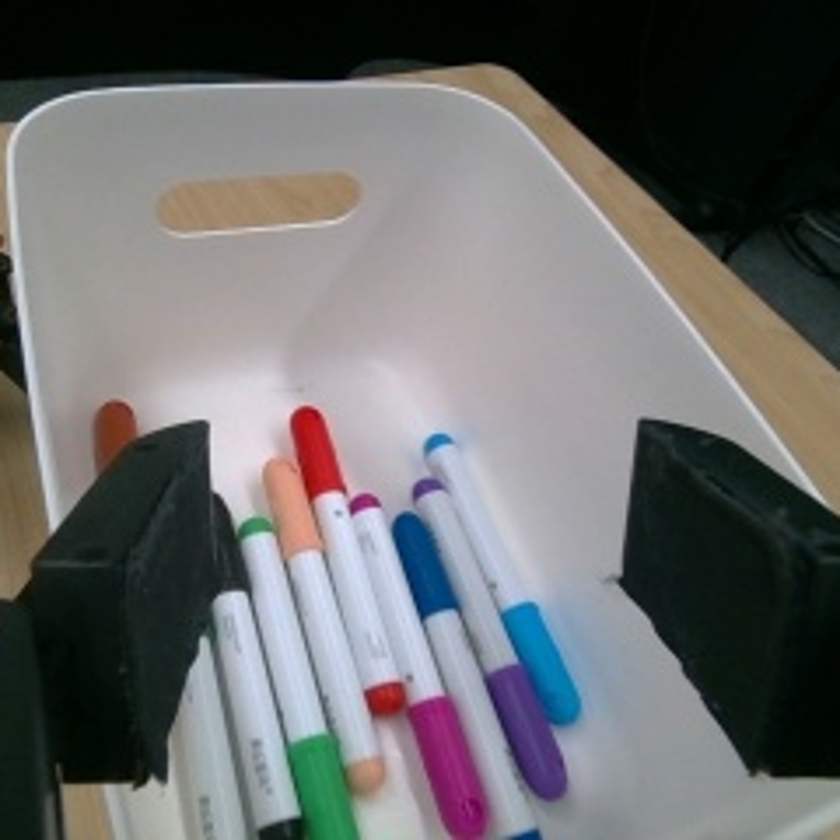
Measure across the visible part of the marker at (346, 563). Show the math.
True size ≈ 13.3 cm
Opposite edges: (301, 406), (390, 712)
Apparent size = √((390 - 301)² + (712 - 406)²) = 319 px
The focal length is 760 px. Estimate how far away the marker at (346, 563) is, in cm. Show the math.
Distance from the camera = focal length × true size / apparent size = 760 × 13.3 / 319 = 31.7 cm
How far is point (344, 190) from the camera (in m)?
0.48
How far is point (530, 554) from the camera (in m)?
0.32
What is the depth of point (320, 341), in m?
0.37
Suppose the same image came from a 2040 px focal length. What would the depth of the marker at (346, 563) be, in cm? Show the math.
Distance from the camera = focal length × true size / apparent size = 2040 × 13.3 / 319 = 85.1 cm
